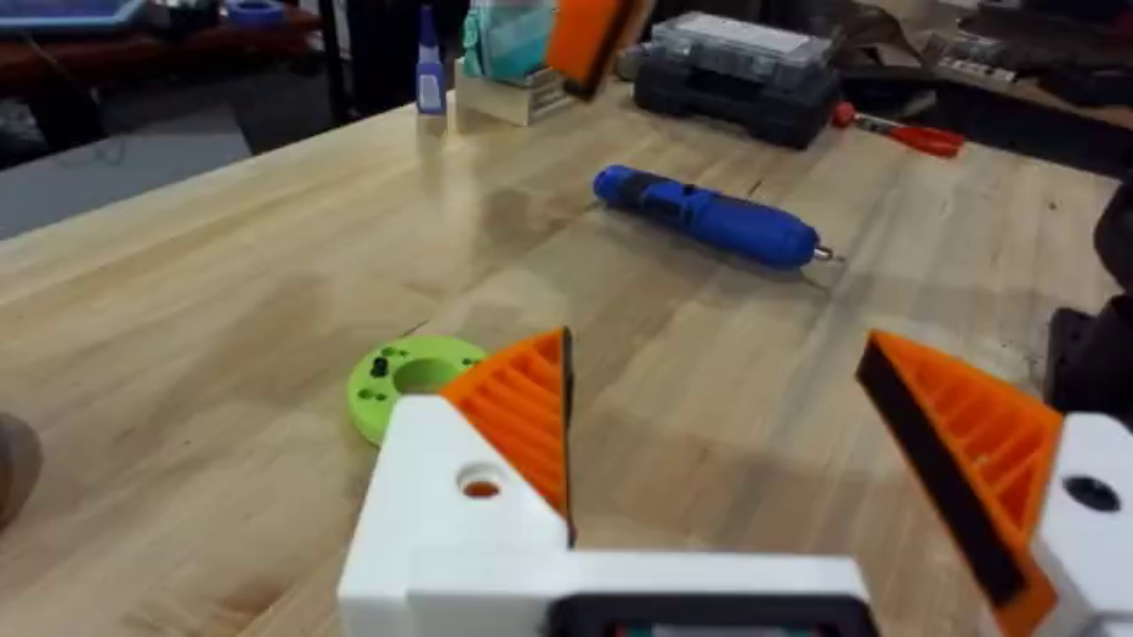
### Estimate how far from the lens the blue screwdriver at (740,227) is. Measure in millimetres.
From the lens, the blue screwdriver at (740,227) is about 538 mm away.

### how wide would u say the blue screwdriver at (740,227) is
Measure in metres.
The true width of the blue screwdriver at (740,227) is 0.042 m.

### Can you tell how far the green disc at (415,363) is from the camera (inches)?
The distance from the camera to the green disc at (415,363) is 15.7 in.

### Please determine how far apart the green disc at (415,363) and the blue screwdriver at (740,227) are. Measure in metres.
A string stretched from the green disc at (415,363) to the blue screwdriver at (740,227) would measure 0.297 m.

